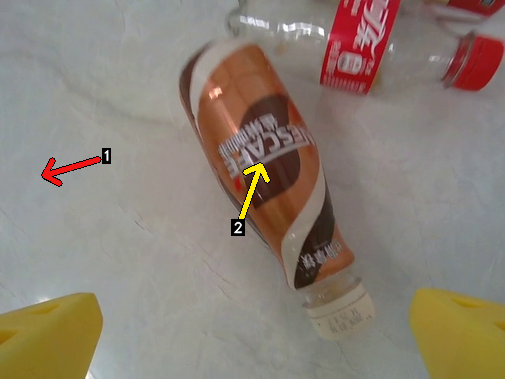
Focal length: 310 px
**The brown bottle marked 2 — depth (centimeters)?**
14.9 centimeters.

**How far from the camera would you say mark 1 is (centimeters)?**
22.5 centimeters.

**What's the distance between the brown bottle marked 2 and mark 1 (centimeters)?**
17.2 centimeters.

